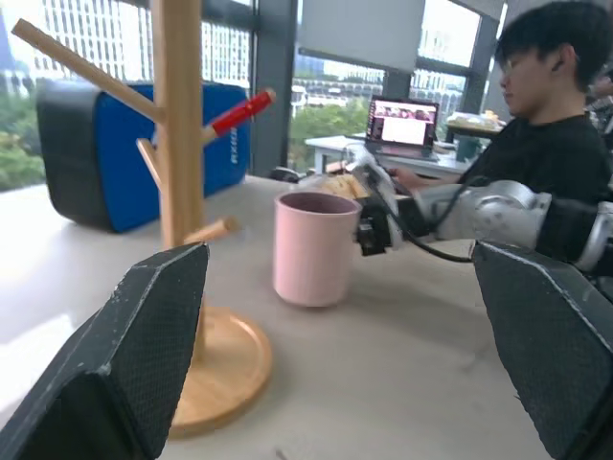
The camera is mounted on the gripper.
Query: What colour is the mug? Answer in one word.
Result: Pink
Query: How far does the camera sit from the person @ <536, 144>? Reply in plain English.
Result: Looking through the camera, the person @ <536, 144> is about 836 millimetres away.
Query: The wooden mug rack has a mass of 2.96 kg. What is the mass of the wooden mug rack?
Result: 2.96 kg
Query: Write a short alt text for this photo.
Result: A robot arm reaches toward a mug beside a wooden mug rack on a table, with a person sitting nearby.
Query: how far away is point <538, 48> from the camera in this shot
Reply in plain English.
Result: The estimated depth of point <538, 48> from the camera is 804 millimetres.
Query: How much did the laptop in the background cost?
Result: Can't tell from the photo.
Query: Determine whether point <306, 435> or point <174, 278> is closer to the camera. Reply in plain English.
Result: Of the two, point <306, 435> and point <174, 278>, the one nearest the camera is point <174, 278>.
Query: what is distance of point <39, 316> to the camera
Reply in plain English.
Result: From the lens, point <39, 316> is about 322 millimetres away.
